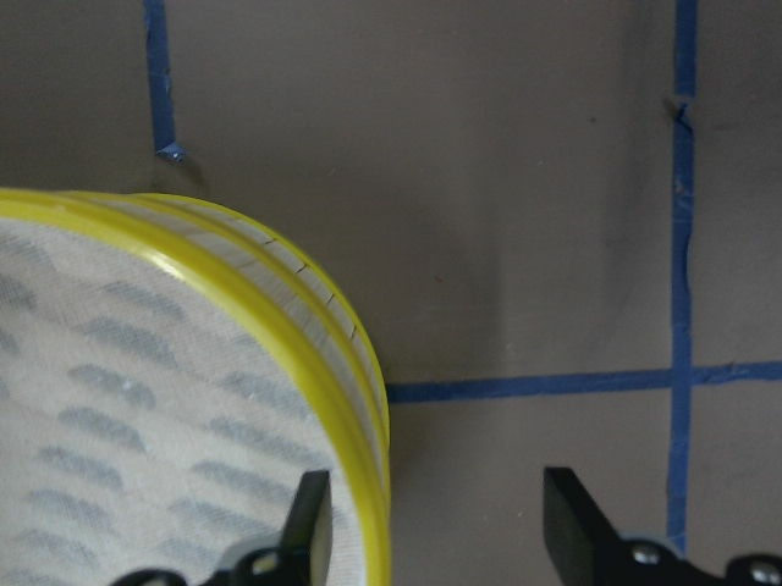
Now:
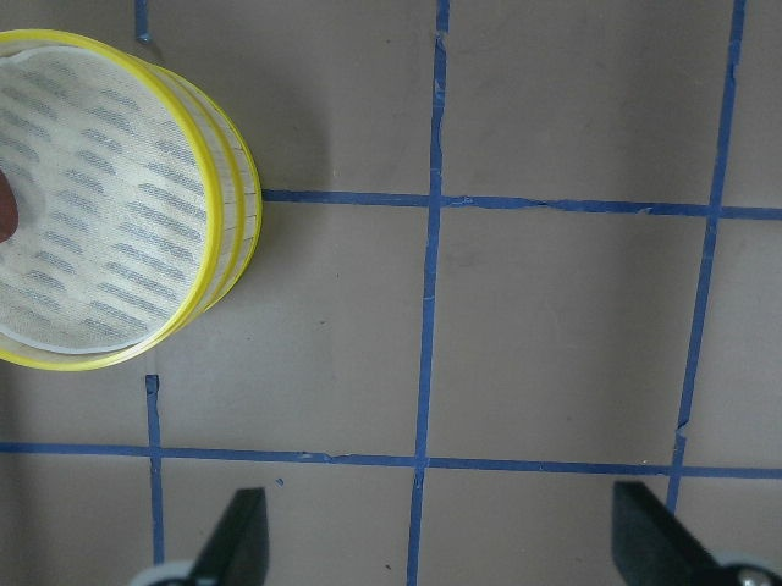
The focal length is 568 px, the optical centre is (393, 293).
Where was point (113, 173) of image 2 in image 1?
[140, 449]
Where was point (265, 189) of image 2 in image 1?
[392, 384]
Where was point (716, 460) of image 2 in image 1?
out of view
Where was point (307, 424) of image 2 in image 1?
out of view
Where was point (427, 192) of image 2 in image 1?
[667, 364]
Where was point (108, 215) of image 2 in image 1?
[135, 533]
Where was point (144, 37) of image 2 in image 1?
[172, 150]
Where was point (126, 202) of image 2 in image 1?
[170, 502]
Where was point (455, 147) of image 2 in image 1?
[713, 285]
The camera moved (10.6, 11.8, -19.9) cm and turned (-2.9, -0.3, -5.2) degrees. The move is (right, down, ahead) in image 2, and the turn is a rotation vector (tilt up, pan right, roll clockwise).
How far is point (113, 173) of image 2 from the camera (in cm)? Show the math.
Match in image 1: (140, 449)
Lens distortion: small
Without the rotation = (140, 449) rotated by (2.9, 0.3, 5.2) degrees = (135, 395)
Parallax in y = 395 - 173 = 222 px
Pixels from centre = 395 - 293 = 102 px
Depth = (focal length * move down - pixels from centre * move ahead) / parallax = (568 * 11.8 - 102 * (-19.9)) / 222 = (6702.4 - (-2029.8)) / 222 = 8732.2 / 222 = 39.3 cm
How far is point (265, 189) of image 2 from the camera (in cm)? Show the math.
Match in image 1: (392, 384)
Lens distortion: small
Without the rotation = (392, 384) rotated by (2.9, 0.3, 5.2) degrees = (388, 354)
Parallax in y = 354 - 189 = 165 px
Pixels from centre = 354 - 293 = 61 px
Depth = (focal length * move down - pixels from centre * move ahead) / parallax = (568 * 11.8 - 61 * (-19.9)) / 165 = (6702.4 - (-1213.9)) / 165 = 7916.3 / 165 = 48.0 cm
